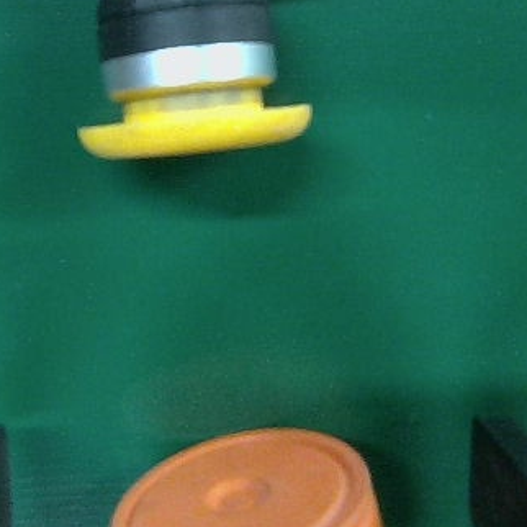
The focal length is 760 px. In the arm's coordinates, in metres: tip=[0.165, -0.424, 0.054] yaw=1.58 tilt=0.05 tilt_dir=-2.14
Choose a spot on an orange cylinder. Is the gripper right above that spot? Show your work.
Orange cylinder: at (244, 499)
Spot straight below the gripper: (234, 439)
Offset right in the image ≈ 0.001 m
Offset up in the image ≈ 0.001 m
Image right, in the arm's axes = (cos(yaw), sin(yaw)) = (cos(1.58), sin(1.58)) = (-0.009, 1.000)
Image up, in the arm's axes = (-sin(yaw), cos(yaw)) = (-1.000, -0.009)
Move = offset right · image right + offset up · image up = 0.001 · (-0.009, 1.000) + 0.001 · (-1.000, -0.009) = (-0.001, 0.001) m
Goal = tip + move = (0.165, -0.424) + (-0.001, 0.001) = (0.164, -0.423) m
Distance to move = √((-0.001)² + 0.001²) = 0.001 m
Lined up (within 0.02 m)? 0.001 < 0.02, so yes
